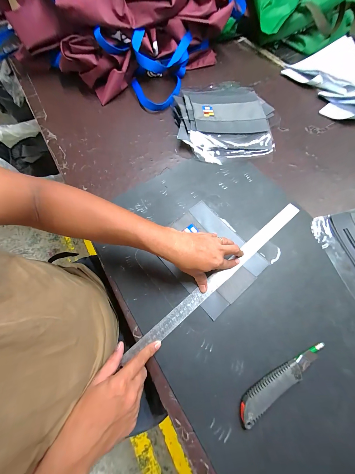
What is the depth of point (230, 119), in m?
0.54
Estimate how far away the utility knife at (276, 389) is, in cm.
31.1
